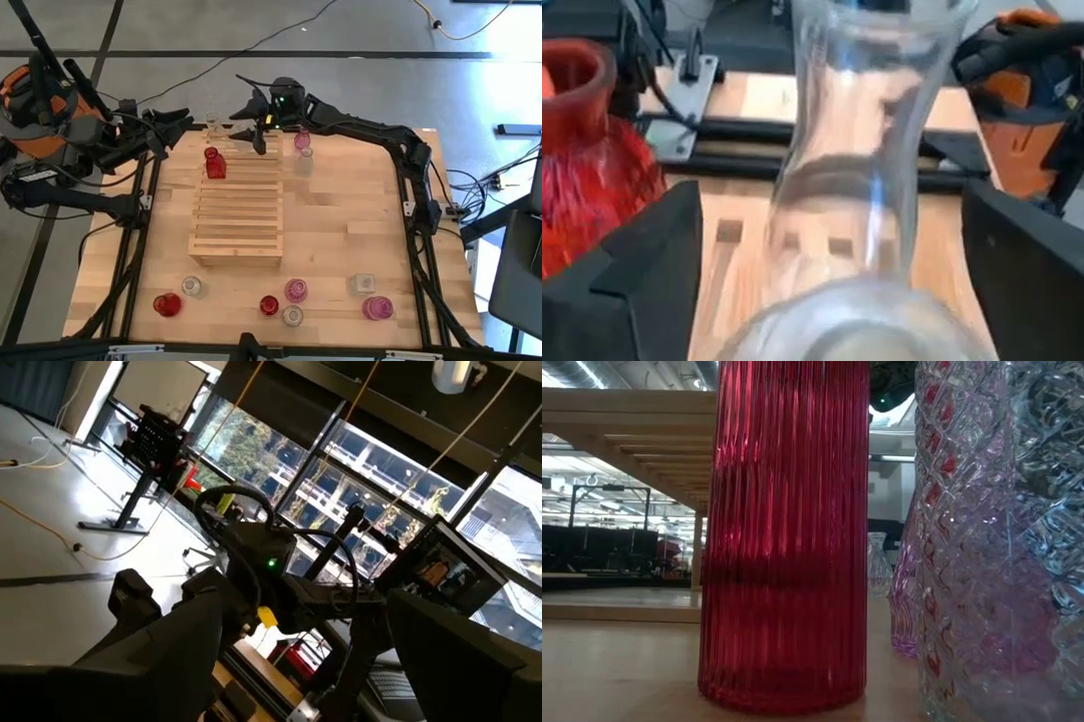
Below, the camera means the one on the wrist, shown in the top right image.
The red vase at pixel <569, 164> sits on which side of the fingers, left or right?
Left.
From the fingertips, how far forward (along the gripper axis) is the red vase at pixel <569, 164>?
4.5 centimetres.
